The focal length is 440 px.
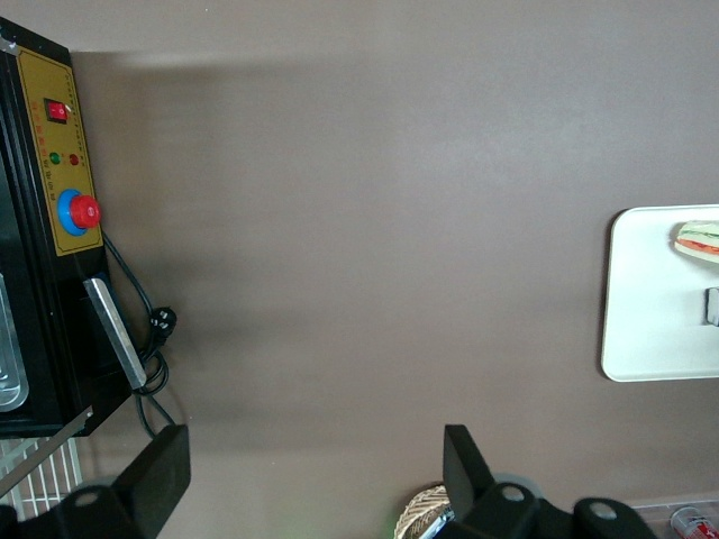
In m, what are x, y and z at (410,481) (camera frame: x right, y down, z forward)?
(0.075, 0.323, 0.680)

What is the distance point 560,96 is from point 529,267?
9.05 inches

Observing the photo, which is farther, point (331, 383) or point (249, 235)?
point (331, 383)

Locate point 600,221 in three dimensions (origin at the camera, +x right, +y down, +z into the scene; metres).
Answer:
(0.330, -0.074, 0.601)

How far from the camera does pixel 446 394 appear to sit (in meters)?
0.653

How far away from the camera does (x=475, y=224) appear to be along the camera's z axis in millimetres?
599

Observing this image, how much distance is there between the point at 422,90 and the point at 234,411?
528 mm

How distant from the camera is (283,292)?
614 mm

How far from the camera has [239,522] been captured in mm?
690

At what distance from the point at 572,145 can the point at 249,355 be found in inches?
20.98

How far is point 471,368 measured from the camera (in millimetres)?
645

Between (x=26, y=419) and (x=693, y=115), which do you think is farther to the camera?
(x=693, y=115)

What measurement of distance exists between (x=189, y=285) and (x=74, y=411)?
201 mm

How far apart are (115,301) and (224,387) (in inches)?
7.61

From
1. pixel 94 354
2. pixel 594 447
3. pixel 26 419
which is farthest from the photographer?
pixel 594 447

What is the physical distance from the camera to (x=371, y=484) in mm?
681

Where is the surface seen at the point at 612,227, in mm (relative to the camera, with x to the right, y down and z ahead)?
(346, -66, 600)

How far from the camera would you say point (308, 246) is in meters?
0.601

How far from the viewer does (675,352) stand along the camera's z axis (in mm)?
643

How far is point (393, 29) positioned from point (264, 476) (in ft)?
2.179

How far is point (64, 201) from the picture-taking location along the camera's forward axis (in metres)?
0.492

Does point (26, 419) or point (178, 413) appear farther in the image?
point (178, 413)

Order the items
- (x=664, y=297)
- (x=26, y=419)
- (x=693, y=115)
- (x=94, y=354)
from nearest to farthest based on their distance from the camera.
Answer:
(x=26, y=419), (x=94, y=354), (x=693, y=115), (x=664, y=297)
